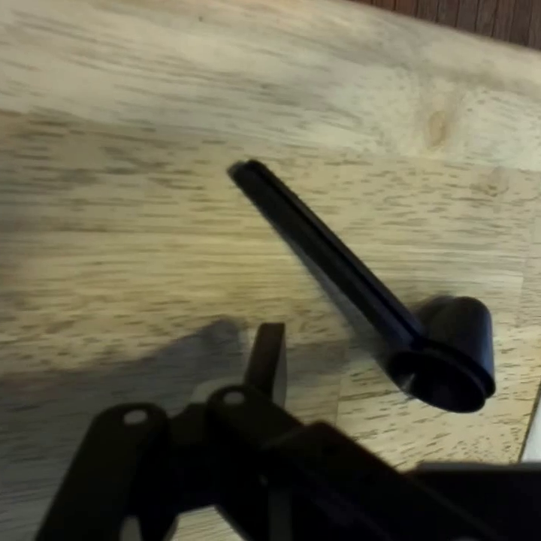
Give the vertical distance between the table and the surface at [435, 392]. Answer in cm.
1.6
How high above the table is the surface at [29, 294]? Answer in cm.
0.0
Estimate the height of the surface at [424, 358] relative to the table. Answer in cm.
2.0
